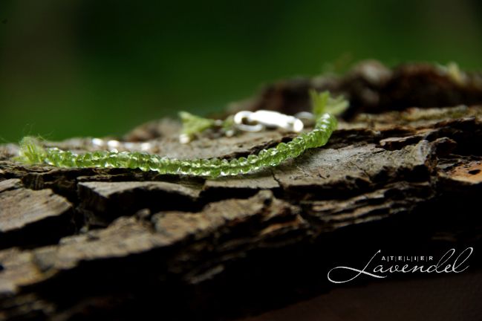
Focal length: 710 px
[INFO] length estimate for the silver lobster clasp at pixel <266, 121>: 1.7 cm
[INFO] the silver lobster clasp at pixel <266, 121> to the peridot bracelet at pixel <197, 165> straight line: 5.5 cm
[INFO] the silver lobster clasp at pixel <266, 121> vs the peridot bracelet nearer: the peridot bracelet
